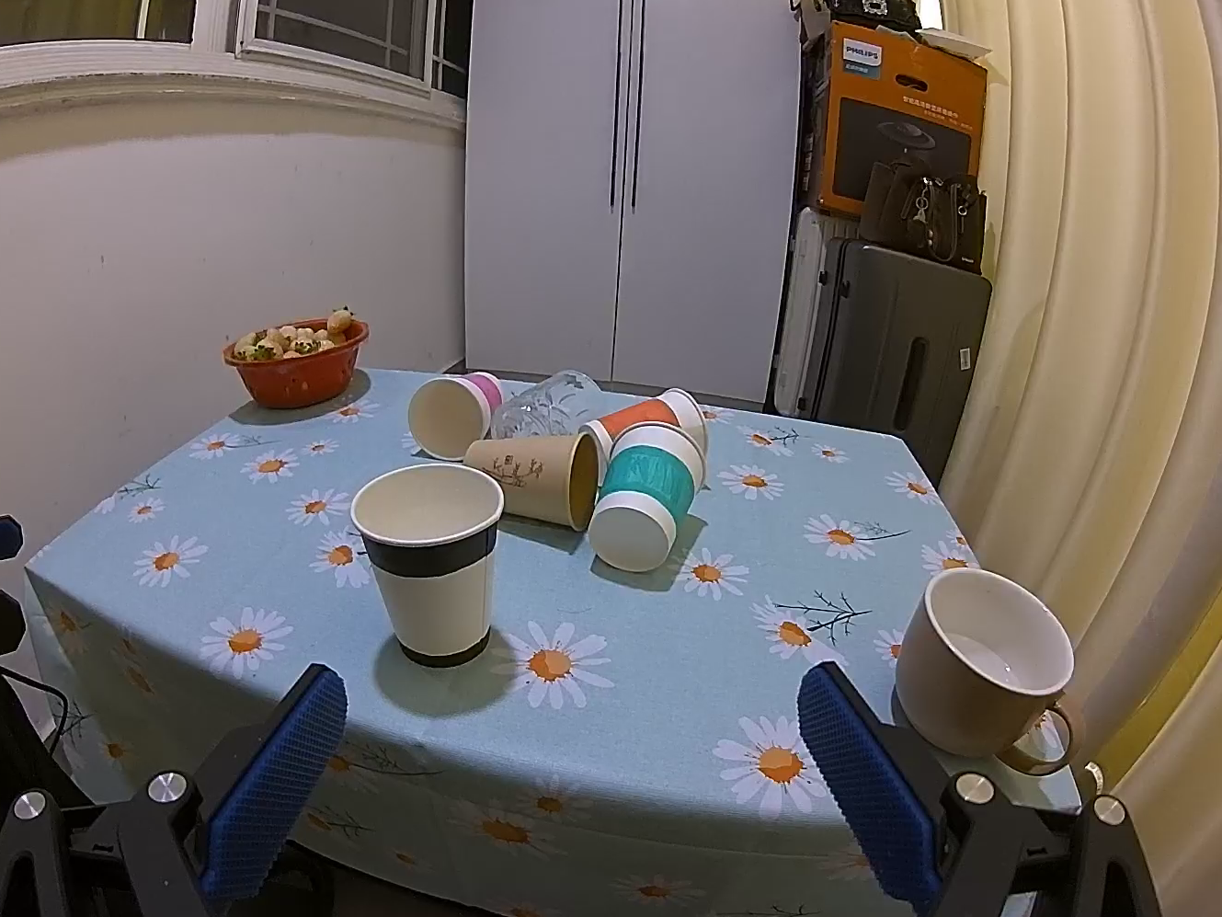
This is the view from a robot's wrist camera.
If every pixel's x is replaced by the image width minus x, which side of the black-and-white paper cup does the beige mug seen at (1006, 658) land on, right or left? left
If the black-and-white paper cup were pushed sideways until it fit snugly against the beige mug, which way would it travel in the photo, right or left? right
